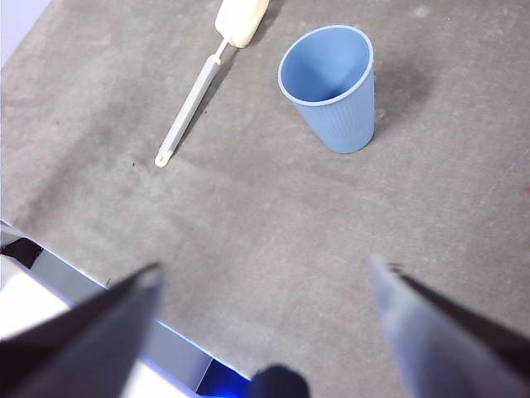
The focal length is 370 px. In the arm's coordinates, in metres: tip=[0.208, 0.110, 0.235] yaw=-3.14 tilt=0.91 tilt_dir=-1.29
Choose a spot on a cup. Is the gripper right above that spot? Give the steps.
Cup: pixel (326, 70)
Where the gripper would land: (356, 347)
Gap right in the picture ≈ 0.005 m (measured parallel to the ground, though from here the point appears left of the landing spot)
Gap up in the picture ≈ 0.247 m
Picture right, in the arm's axes = (cos(yaw), sin(yaw)) = (cos(-3.14), sin(-3.14)) = (-1.000, -0.002)
Picture up, in the arm's axes = (-sin(yaw), cos(yaw)) = (0.002, -1.000)
Move = gap right × picture right + gap up × picture up = 0.005 × (-1.000, -0.002) + 0.247 × (0.002, -1.000) = (-0.005, -0.247) m
Goal = tip + move = (0.208, 0.110) + (-0.005, -0.247) = (0.203, -0.137) m
Length of the move = √((-0.005)² + (-0.247)²) = 0.247 m
Lined up (within 0.02 m)? 0.247 ≥ 0.02, so no
